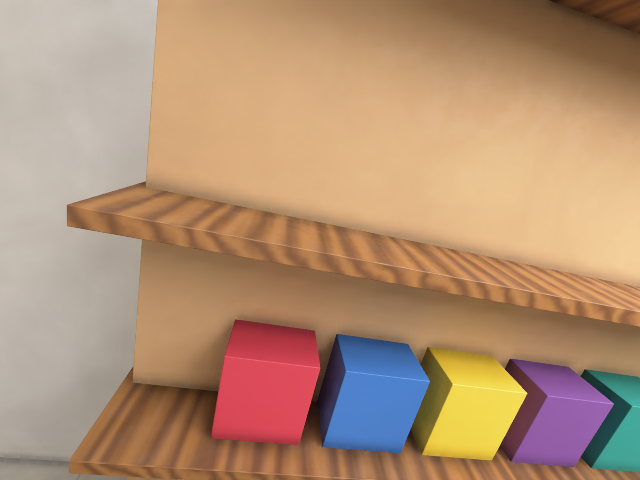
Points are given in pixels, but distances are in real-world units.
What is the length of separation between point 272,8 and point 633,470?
1.331 metres

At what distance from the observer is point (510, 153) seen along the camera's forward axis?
2.007 feet

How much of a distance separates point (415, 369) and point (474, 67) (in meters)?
0.598

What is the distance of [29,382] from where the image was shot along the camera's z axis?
119.1cm

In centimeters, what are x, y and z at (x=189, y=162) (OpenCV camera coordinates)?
(-23.8, -14.1, 55.7)

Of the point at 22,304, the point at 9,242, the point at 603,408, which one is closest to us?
the point at 603,408

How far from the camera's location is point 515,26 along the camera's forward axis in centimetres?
54.1

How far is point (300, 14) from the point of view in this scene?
1.651ft

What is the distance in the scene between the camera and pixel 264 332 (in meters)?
0.646

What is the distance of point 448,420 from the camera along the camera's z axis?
0.659 metres

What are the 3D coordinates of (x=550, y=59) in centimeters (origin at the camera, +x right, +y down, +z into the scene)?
(42.5, -33.3, 56.4)

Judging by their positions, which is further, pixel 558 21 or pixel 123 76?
pixel 123 76

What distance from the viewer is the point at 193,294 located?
63.9 centimetres

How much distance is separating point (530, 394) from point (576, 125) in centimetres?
59.2

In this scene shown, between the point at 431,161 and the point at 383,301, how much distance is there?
315mm

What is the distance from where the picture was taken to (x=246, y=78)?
524 mm

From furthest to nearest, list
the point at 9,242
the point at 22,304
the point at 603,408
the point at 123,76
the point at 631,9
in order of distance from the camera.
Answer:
the point at 22,304
the point at 9,242
the point at 123,76
the point at 603,408
the point at 631,9

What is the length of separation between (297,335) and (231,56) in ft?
1.787

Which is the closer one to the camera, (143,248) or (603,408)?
(143,248)

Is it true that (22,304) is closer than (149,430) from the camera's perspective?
No

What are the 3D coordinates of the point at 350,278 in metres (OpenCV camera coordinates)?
(0.066, 0.083, 0.663)

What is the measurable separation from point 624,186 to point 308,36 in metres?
0.727

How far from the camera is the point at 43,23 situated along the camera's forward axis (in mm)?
848
